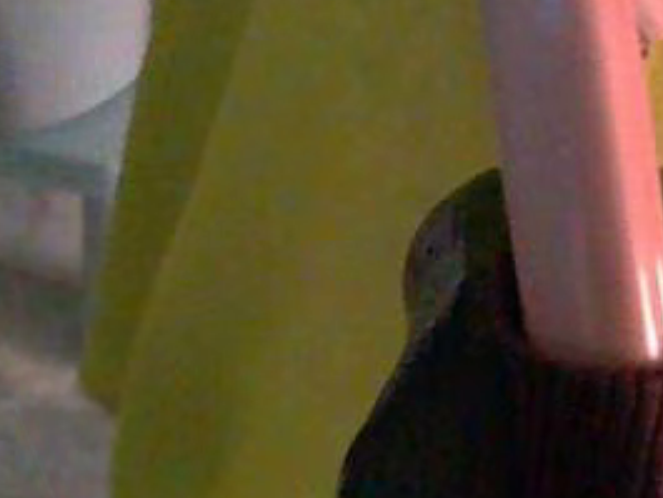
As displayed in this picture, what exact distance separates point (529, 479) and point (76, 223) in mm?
957

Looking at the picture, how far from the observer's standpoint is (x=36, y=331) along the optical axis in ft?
3.085

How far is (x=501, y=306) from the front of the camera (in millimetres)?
65

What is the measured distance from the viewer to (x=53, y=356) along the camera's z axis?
0.932 metres

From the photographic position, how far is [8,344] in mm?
935

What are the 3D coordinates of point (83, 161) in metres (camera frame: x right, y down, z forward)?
(-0.160, -0.059, 0.692)

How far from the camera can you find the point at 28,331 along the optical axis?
0.940 m

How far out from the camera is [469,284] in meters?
0.067

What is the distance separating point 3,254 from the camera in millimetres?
968

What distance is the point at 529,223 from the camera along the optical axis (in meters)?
0.059

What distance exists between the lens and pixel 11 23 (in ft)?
1.909

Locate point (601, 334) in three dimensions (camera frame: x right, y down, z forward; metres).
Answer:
(0.016, 0.005, 0.059)

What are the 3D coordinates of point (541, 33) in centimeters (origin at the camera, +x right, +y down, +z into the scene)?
(1.2, -1.2, 5.5)
